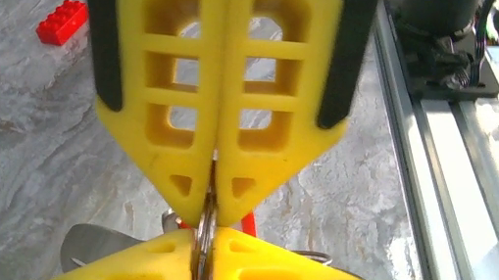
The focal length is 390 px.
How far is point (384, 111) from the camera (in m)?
0.326
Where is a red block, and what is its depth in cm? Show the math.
Position in the image: (70, 16)
Opposite edges: (53, 12), (74, 33)
Apparent span = √((74 - 53)² + (33 - 12)²) = 30 px
Actual span ≈ 3.5 cm
Distance = focal length · actual span / apparent span = 390 · 3.5 / 30 = 45.5 cm
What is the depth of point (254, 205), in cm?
8.6
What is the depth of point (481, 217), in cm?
25.5
